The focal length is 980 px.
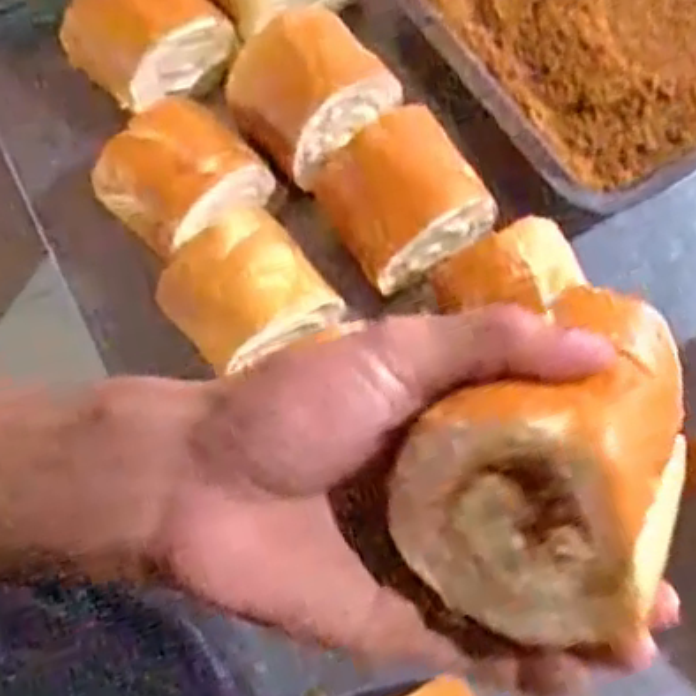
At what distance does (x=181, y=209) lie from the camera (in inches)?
21.97

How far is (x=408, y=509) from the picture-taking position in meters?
0.274

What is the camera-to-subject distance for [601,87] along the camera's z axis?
59.1 cm

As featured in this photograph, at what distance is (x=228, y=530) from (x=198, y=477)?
0.053 ft

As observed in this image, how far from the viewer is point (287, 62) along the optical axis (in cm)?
58.3

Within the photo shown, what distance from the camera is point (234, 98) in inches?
23.72

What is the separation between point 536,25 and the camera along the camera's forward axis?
610mm

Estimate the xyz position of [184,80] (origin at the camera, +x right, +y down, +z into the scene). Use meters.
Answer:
(-0.104, -0.171, 0.635)

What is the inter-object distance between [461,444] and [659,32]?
0.444 meters

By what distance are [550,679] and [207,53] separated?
0.468 m

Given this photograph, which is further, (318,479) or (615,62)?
(615,62)

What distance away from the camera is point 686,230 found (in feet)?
1.908

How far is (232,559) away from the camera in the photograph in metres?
0.270

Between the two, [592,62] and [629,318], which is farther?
[592,62]

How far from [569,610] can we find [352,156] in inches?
13.58

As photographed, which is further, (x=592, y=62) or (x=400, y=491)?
(x=592, y=62)

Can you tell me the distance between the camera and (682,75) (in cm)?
58.6

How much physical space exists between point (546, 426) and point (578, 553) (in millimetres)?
40

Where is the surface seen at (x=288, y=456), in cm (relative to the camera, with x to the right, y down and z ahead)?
(-1.6, 2.9, 27.1)

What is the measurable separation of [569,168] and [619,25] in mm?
110

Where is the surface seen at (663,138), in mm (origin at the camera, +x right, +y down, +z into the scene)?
(190, -126, 573)
